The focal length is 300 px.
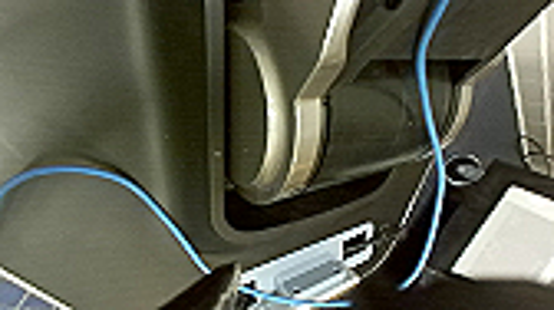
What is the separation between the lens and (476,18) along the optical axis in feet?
0.483

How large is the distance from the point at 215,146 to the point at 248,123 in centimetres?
3.2

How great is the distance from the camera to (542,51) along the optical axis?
3.500ft

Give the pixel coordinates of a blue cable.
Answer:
(433, 140)

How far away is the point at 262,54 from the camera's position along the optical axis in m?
0.154

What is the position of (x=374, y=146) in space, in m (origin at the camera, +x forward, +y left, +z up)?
(0.186, -0.064, 0.010)

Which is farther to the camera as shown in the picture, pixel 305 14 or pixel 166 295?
pixel 166 295

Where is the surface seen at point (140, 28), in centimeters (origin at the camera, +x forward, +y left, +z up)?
(17.7, 8.0, 8.1)

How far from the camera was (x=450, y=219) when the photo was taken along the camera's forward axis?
3.641 feet

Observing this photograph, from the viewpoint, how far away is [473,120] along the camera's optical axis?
116.8 centimetres

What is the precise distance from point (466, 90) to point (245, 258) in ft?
0.744

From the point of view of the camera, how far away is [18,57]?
0.154 metres

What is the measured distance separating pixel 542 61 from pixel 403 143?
1347 mm

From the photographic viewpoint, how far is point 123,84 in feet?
0.597

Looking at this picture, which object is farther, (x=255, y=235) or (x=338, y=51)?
(x=255, y=235)

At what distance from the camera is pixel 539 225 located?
91.1 cm

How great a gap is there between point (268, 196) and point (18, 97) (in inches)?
5.82

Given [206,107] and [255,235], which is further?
[255,235]
